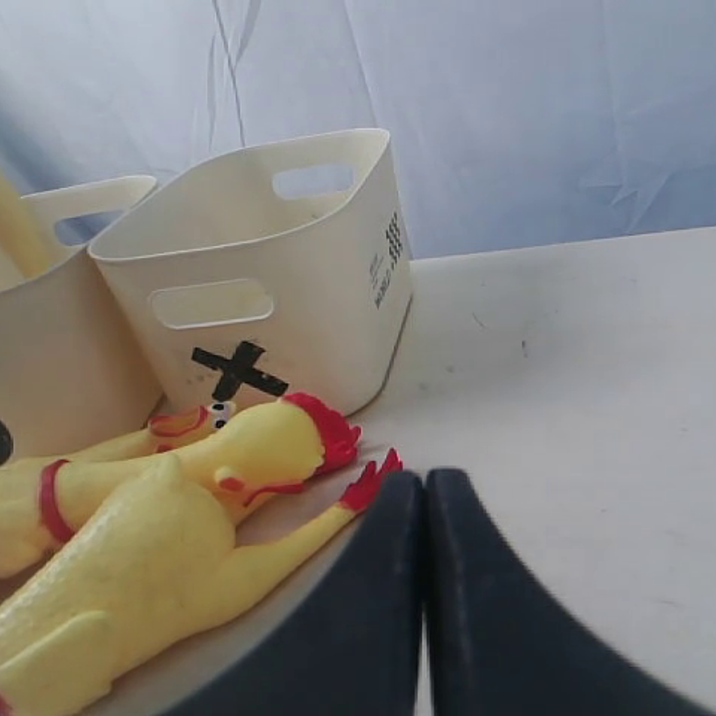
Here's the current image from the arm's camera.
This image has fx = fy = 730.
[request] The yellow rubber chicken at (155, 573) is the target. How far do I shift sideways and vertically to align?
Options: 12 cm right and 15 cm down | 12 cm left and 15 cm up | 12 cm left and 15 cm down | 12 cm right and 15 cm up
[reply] 12 cm left and 15 cm down
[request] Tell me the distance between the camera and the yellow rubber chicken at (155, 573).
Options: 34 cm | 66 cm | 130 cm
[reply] 34 cm
